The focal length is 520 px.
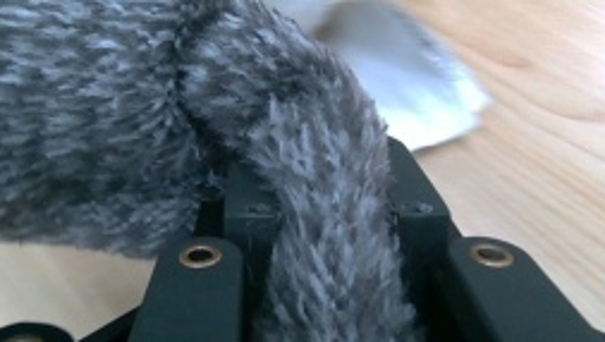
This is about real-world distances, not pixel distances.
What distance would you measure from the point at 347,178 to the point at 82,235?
0.199 ft

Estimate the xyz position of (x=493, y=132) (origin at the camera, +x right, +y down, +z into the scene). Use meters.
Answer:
(0.071, -0.014, 0.197)

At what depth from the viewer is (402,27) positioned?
8.46 inches

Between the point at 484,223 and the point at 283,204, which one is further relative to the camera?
the point at 484,223

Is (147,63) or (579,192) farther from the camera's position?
(579,192)

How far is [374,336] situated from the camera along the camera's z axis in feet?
0.236

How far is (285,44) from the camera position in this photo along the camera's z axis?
89mm

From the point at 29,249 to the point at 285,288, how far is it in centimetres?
13.8

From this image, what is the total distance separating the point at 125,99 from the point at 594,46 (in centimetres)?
19.6

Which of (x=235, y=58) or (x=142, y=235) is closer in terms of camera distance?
(x=235, y=58)

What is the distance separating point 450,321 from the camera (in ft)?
0.240

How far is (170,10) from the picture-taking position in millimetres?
90

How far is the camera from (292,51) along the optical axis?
0.089 meters

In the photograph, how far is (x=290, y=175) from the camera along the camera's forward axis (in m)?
0.082

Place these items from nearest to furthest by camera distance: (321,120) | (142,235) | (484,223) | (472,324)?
(472,324)
(321,120)
(142,235)
(484,223)

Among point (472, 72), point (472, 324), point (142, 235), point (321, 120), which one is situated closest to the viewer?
point (472, 324)

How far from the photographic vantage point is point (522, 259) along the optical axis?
75 mm

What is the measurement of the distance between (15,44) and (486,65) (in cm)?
17.4

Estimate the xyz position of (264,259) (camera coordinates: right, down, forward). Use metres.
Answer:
(-0.006, 0.014, 0.082)

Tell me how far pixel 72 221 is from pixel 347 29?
14.6 centimetres

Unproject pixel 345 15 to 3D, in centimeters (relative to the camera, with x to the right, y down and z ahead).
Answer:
(1.8, -6.6, 21.7)

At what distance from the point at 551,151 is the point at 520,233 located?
3.5 centimetres

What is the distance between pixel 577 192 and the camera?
0.617ft
